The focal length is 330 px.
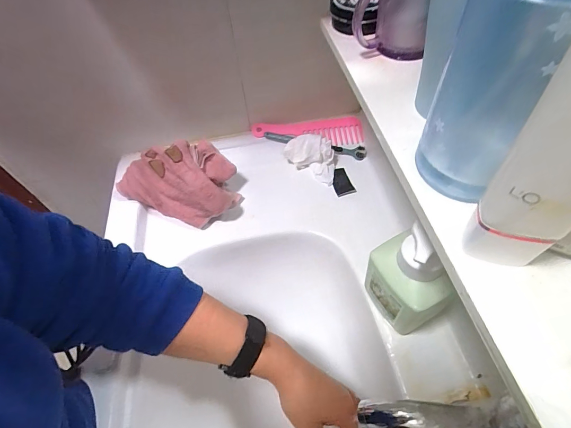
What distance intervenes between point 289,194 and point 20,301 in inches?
16.75

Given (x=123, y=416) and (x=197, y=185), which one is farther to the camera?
(x=197, y=185)

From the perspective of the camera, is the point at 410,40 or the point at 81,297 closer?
the point at 81,297

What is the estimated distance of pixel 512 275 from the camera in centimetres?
20.7

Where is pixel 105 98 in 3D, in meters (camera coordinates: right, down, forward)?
(-0.302, -0.193, 0.551)

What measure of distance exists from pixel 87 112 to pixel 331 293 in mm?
530

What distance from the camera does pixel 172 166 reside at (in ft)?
1.67

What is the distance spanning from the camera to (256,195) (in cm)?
59.8

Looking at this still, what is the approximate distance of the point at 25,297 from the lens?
21.8cm

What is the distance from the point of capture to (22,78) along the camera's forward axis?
19.81 inches

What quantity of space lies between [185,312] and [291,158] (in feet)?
1.17

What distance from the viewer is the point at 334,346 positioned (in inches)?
21.39

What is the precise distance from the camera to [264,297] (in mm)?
565

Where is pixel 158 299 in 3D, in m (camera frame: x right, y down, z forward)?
(-0.120, 0.081, 0.311)

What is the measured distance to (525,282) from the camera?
0.669 ft

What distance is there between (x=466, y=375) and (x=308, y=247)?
26.9cm

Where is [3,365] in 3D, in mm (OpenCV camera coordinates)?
(-164, 88, 191)

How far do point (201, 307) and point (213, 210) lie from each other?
21.5 cm

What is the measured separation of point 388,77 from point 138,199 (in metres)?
0.44

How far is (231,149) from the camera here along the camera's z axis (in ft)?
2.08

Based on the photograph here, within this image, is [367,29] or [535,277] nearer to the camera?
[535,277]

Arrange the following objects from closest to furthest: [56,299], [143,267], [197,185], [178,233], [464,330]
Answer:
[56,299] → [143,267] → [464,330] → [197,185] → [178,233]

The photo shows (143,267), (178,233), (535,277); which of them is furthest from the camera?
(178,233)
